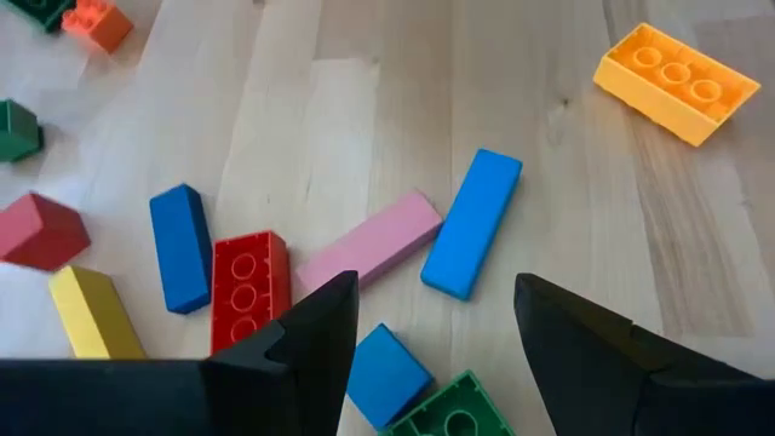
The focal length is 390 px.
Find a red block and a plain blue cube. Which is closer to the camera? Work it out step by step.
Red block: pixel (44, 236), depth ≈ 21.6 cm
Plain blue cube: pixel (391, 377), depth ≈ 15.6 cm
Depths: 15.6 < 21.6
Closer to the camera: plain blue cube
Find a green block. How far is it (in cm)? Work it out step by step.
Pixel: (19, 131)
Edge pixels: (21, 105), (21, 158)
Span in the image = 158 − 105 = 53 px
True span ≈ 3.7 cm
Depth = focal length × true span ÷ span in the image = 390 × 3.7 ÷ 53 = 27.2 cm
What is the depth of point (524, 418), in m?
0.17
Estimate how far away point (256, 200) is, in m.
0.23
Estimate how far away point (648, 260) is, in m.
0.18
